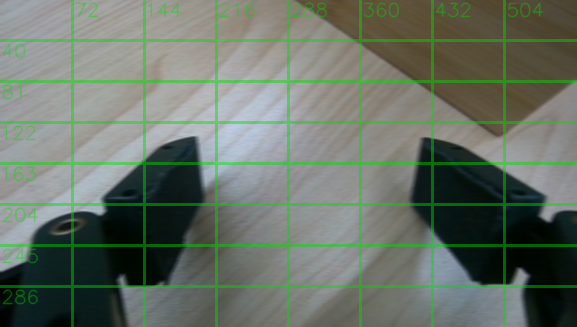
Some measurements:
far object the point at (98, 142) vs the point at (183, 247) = point at (98, 142)
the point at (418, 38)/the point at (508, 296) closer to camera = point at (508, 296)
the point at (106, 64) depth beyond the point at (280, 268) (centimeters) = 3.4
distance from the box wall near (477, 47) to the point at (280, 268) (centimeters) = 9.6
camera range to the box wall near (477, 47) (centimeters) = 9.7
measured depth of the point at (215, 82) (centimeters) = 12.3
